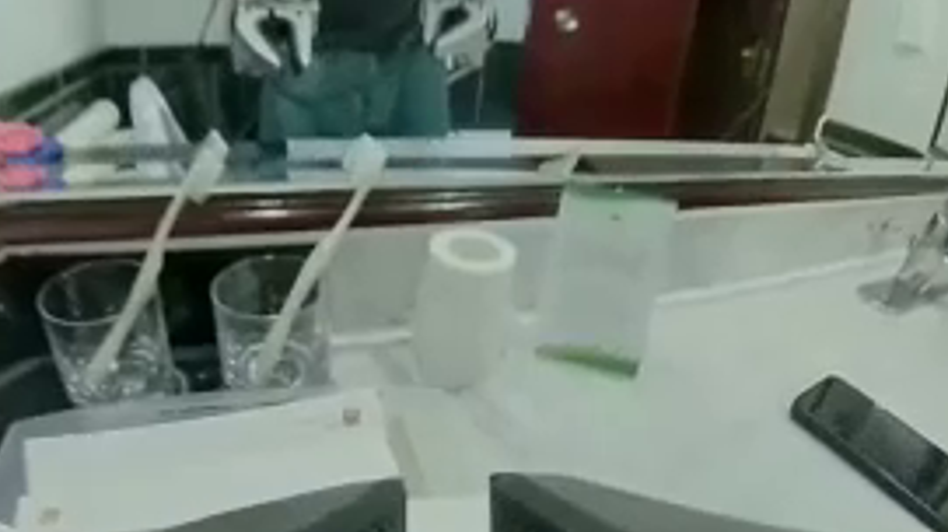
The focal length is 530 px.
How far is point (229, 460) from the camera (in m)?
0.24
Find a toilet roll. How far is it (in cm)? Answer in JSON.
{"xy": [463, 306], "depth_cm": 36.7}
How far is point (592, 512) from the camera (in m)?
0.08
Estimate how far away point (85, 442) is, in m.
0.22
